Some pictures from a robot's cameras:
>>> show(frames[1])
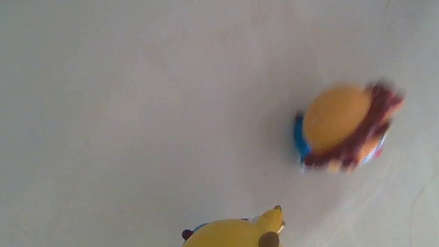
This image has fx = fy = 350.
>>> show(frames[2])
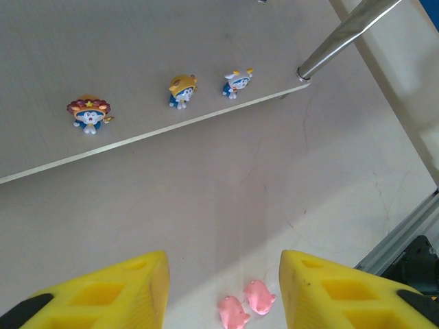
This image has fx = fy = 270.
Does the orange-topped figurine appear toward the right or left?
Left.
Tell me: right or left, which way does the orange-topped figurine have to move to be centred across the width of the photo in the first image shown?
Left.
